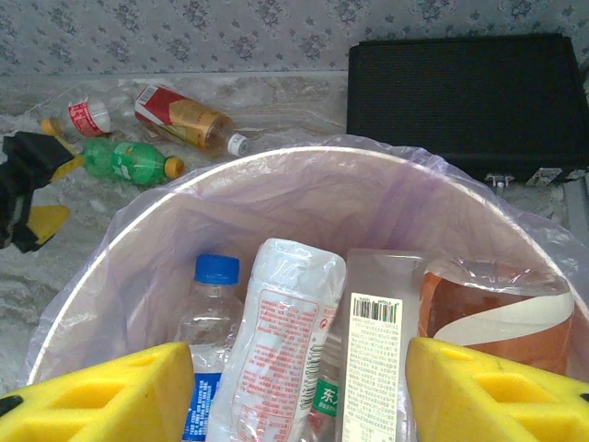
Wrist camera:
how far the white bottle near <209, 324> from gripper fingers
Report lengths in mm. Use a full sentence.
Right now, the white bottle near <209, 324> is 156 millimeters from the gripper tips.

